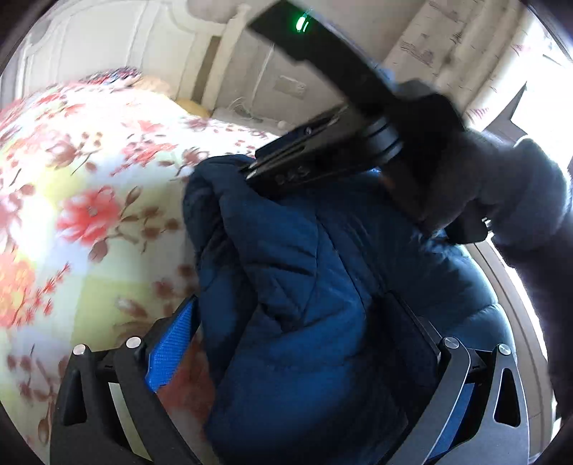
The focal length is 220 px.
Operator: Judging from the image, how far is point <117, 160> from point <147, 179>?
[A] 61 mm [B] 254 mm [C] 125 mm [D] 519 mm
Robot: [A]
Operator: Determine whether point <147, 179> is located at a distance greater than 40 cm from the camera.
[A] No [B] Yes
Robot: [A]
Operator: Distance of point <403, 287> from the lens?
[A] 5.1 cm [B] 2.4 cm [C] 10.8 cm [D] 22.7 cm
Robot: [C]
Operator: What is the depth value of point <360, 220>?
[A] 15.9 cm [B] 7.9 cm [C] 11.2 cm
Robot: [C]
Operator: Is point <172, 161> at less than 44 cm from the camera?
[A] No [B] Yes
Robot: [B]
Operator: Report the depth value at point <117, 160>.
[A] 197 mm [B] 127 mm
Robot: [A]
